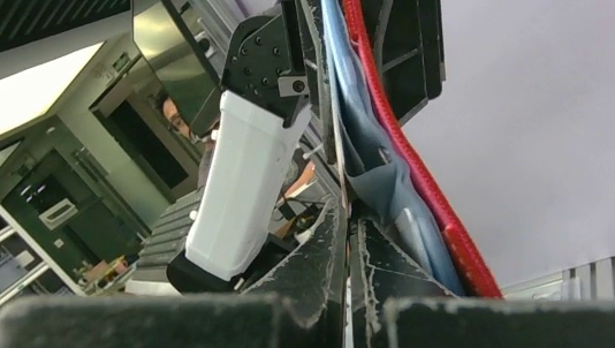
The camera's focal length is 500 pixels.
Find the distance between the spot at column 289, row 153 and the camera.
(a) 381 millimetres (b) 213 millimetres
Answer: a
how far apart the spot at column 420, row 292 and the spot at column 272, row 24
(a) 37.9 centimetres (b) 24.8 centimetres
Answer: b
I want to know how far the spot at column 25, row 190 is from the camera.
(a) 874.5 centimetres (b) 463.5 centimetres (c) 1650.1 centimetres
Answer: b
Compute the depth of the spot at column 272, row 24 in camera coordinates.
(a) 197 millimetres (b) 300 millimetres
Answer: b
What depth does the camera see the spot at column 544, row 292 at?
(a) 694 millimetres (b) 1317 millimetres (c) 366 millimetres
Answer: a
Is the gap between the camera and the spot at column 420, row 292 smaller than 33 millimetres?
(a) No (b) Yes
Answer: a
